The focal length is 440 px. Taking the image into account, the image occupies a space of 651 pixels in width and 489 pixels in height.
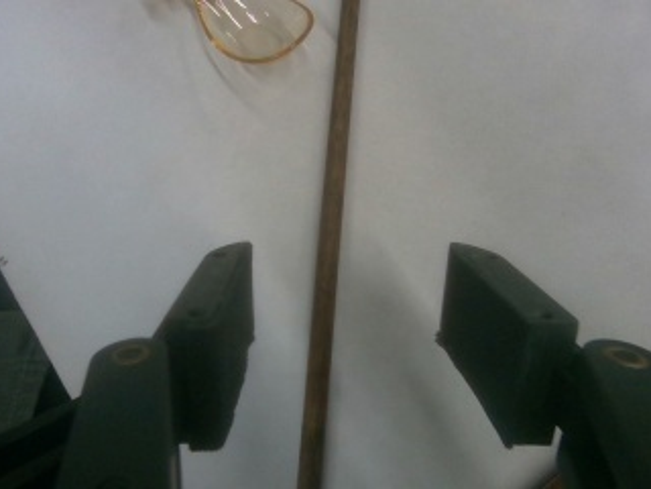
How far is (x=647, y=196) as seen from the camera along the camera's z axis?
0.14 m

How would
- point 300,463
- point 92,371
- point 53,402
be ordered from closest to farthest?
point 92,371 → point 300,463 → point 53,402

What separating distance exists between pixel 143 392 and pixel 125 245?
3.40 inches

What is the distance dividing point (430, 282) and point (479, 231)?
21 mm

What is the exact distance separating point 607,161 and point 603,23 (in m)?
0.04

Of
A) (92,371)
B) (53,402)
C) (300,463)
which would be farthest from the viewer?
(53,402)

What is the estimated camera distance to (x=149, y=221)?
13.5 centimetres

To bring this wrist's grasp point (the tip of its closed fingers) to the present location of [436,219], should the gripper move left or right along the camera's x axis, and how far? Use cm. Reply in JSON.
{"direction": "right", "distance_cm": 2.9}

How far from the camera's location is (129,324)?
0.13 meters

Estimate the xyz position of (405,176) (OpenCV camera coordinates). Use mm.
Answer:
(24, -21, 136)

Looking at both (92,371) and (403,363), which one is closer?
(92,371)

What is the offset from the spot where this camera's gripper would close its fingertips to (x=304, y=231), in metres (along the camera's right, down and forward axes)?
(-0.011, -0.011, 0.022)

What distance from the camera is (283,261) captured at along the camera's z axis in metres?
0.13

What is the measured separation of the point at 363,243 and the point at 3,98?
12.6 cm

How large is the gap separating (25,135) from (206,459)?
117 millimetres

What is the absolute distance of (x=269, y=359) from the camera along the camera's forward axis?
13.1 centimetres

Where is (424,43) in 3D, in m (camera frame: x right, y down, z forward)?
(0.031, -0.063, 0.141)

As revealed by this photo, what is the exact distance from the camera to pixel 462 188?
136 millimetres

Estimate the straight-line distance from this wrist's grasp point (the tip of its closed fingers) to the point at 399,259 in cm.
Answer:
2.7

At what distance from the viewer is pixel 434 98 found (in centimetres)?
13.9

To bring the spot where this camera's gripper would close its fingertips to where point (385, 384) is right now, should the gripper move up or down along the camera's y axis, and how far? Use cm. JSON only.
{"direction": "down", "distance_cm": 3.4}

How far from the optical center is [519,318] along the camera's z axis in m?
0.07

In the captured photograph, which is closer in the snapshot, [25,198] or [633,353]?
[633,353]

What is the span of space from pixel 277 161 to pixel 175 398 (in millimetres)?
84

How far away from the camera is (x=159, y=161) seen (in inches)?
5.39

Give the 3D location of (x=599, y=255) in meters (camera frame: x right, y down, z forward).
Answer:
(0.081, 0.003, 0.133)
